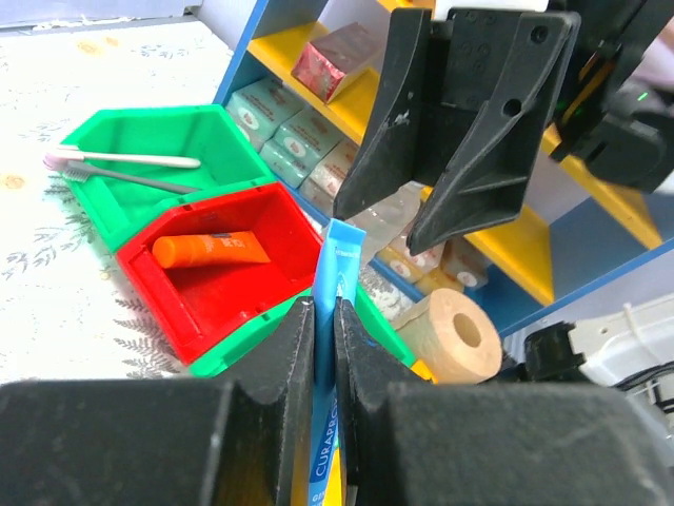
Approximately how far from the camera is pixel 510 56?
0.195m

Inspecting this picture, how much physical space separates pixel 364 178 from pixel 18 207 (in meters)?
0.332

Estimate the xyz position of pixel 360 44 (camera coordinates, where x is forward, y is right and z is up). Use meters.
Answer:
(0.542, 0.042, 0.279)

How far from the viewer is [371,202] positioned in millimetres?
239

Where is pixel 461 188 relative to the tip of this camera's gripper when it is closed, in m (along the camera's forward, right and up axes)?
(0.054, 0.067, 0.052)

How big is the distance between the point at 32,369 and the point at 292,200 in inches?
10.83

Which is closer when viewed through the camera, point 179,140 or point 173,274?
point 173,274

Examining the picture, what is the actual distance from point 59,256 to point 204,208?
0.133 meters

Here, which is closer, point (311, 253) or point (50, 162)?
point (50, 162)

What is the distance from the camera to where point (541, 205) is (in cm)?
66.0

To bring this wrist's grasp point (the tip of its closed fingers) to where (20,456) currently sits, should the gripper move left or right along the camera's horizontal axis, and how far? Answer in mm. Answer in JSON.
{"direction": "left", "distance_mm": 21}

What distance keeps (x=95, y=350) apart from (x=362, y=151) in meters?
0.274

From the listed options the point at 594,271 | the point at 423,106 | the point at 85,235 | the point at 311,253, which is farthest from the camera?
the point at 594,271

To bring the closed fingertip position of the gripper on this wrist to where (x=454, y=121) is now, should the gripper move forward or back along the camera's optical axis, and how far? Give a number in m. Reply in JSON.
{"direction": "forward", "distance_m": 0.087}

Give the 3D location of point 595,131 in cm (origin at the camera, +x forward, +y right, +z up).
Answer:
(27.3, 17.8, 8.4)

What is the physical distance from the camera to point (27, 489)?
0.029 m

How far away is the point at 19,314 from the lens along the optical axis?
0.321 meters

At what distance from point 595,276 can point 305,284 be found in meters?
0.347

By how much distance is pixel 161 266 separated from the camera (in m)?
0.363

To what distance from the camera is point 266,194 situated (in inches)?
17.40

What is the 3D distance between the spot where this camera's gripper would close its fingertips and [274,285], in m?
0.329

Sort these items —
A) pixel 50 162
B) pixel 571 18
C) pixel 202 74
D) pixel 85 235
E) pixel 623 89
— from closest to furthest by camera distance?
pixel 571 18
pixel 623 89
pixel 50 162
pixel 85 235
pixel 202 74

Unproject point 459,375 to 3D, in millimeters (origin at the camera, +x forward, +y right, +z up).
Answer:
(420, 134, -121)

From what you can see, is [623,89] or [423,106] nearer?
[423,106]

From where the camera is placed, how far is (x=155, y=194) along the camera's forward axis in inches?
17.86

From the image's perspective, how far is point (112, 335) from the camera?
1.149 feet

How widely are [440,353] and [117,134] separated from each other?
0.388 metres
